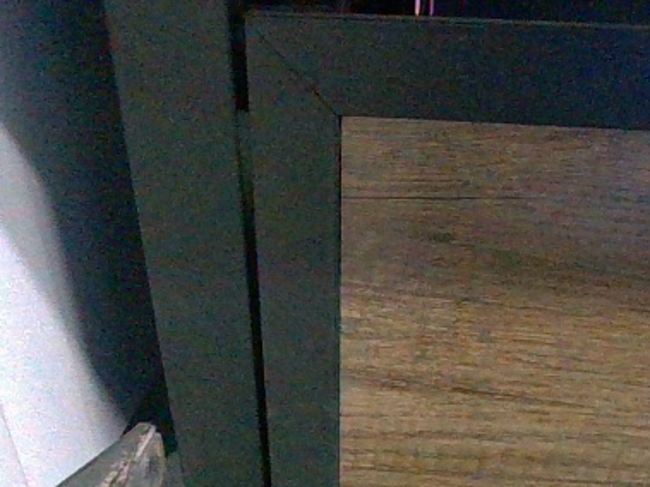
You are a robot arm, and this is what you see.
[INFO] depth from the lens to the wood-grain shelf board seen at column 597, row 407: 10.4 in.
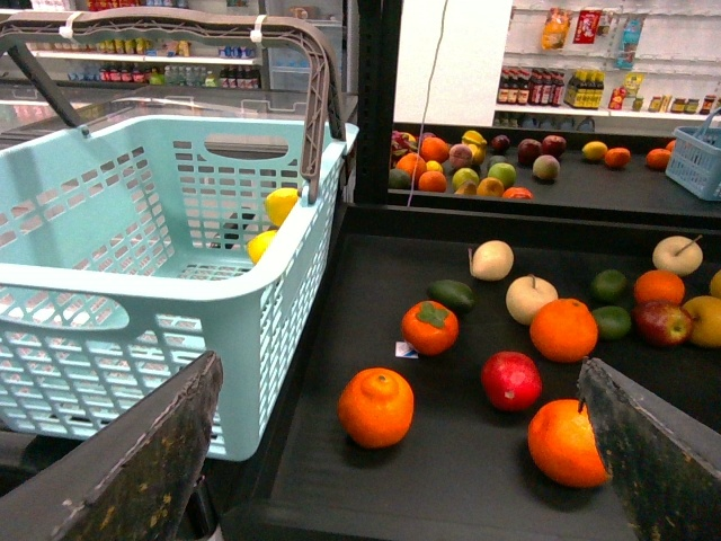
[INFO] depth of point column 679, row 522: 2.8 in.
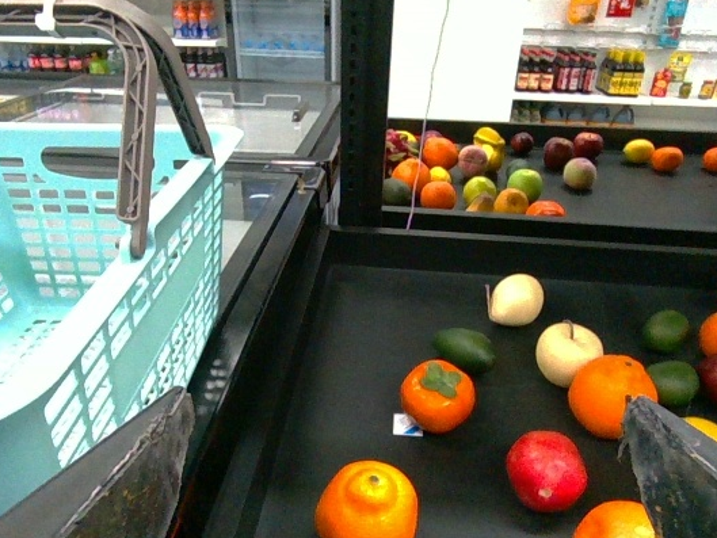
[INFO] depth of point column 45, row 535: 2.4 in.
